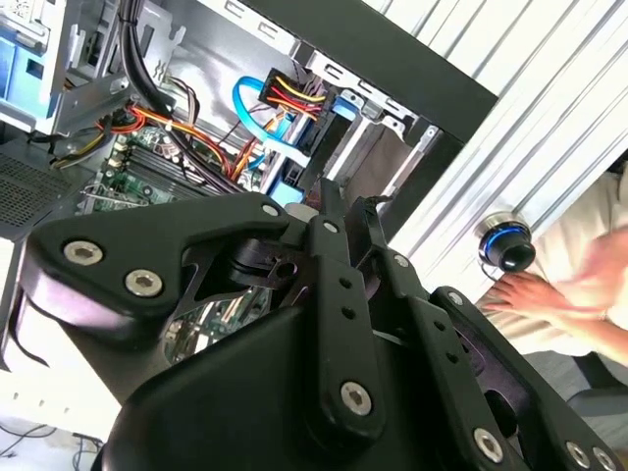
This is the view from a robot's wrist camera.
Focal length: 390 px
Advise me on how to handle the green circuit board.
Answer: Hold it by its edges and avoid touching the components, after grounding yourself against static.
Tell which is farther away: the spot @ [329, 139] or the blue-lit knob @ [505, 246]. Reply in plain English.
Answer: My answer is the blue-lit knob.
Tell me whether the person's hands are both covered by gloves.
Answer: No, bare skin is visible on the person's hands.
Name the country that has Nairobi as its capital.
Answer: Nairobi is the capital of Kenya.
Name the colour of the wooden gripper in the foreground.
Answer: It's black, but doesn't look wooden.
